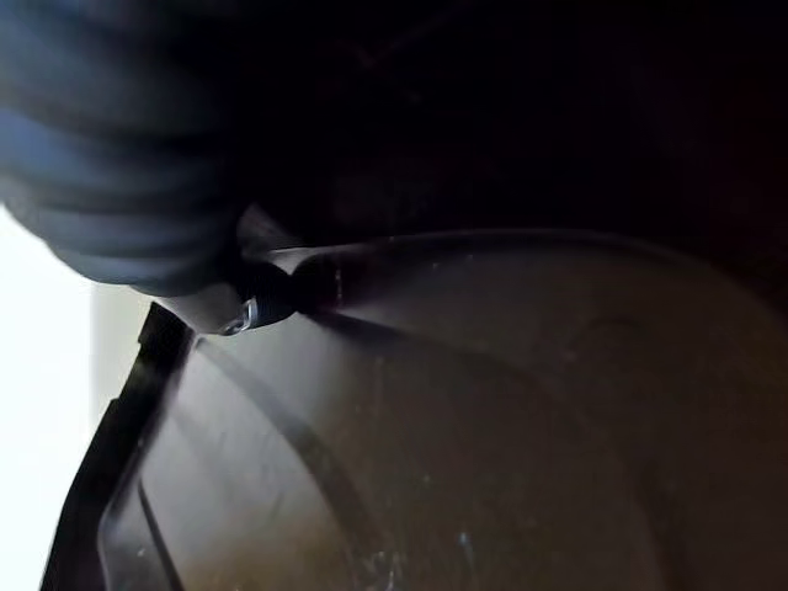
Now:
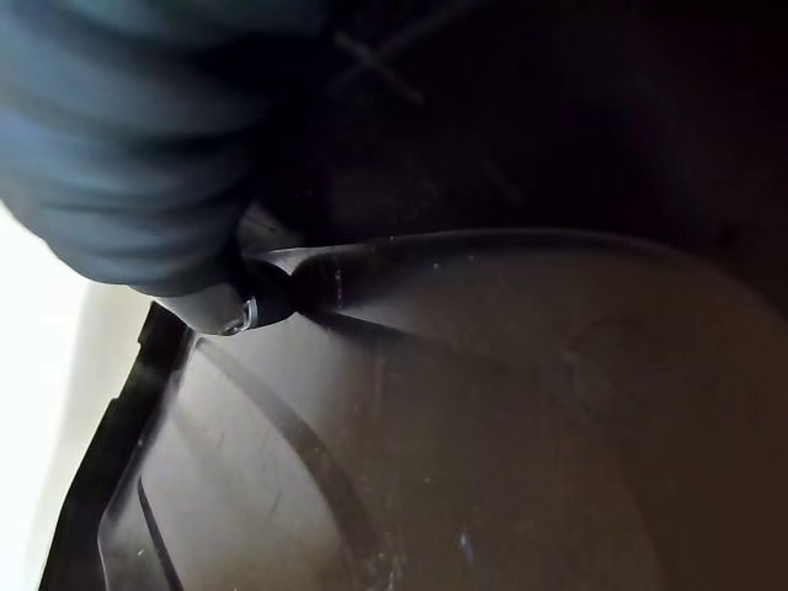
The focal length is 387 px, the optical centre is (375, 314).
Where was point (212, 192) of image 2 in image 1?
on the gripper
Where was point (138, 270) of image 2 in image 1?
on the gripper
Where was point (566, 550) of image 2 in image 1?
moved
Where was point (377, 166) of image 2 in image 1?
on the gripper
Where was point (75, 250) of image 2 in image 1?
on the gripper
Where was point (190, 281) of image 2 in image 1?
on the gripper
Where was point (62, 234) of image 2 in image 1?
on the gripper
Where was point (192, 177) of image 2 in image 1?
on the gripper
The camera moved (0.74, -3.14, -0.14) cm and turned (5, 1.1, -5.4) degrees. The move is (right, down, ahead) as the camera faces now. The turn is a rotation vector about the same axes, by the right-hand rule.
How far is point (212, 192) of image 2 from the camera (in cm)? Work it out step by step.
In image 1: it moves with the camera, so can't triangulate
Depth by eye ≈ 6.7 cm
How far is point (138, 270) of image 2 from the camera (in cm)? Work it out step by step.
In image 1: it moves with the camera, so can't triangulate
Depth by eye ≈ 8.1 cm
